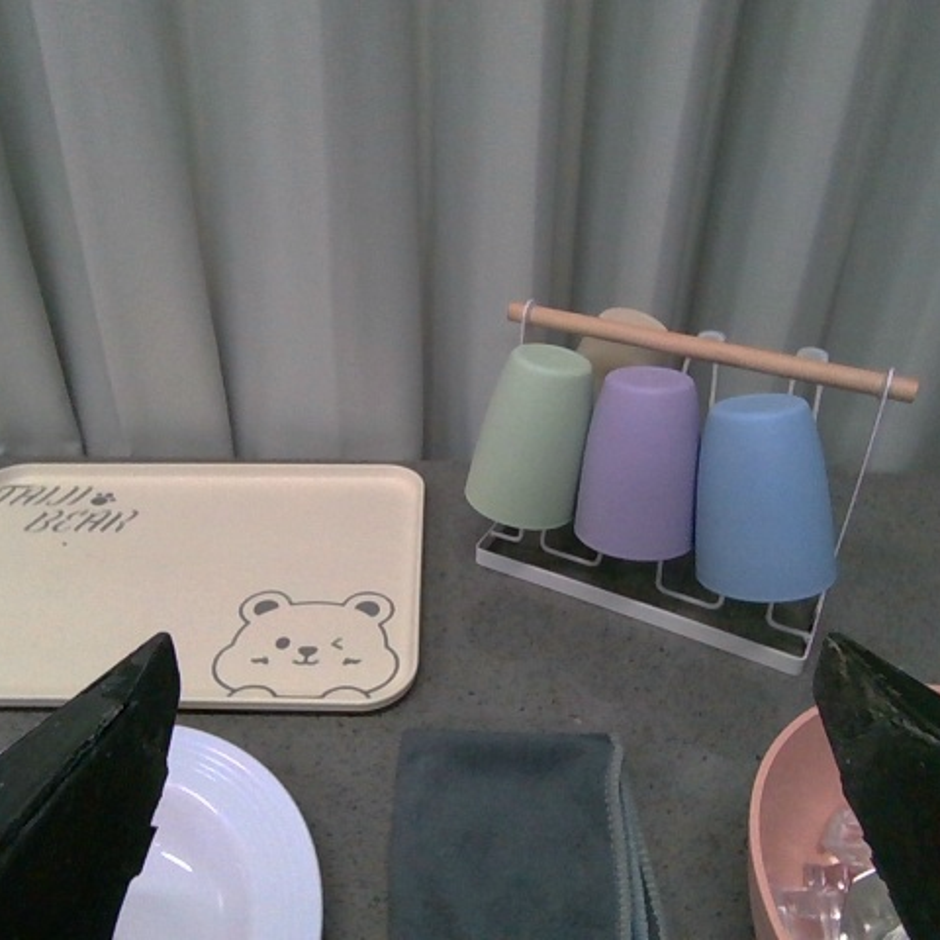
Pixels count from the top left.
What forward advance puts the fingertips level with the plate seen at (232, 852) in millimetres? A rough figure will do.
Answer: 147 mm.
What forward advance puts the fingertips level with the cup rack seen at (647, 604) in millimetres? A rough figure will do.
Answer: 330 mm.
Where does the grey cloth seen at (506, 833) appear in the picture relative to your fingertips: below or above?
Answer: Below.
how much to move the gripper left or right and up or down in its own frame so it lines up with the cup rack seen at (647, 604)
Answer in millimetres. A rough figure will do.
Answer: 143 mm right and 261 mm down.
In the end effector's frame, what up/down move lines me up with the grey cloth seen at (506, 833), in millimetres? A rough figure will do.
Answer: 265 mm down.
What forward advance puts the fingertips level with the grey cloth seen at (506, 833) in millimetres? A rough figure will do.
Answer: 162 mm.
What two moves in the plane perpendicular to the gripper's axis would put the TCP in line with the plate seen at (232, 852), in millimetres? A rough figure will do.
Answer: 94 mm left and 259 mm down.
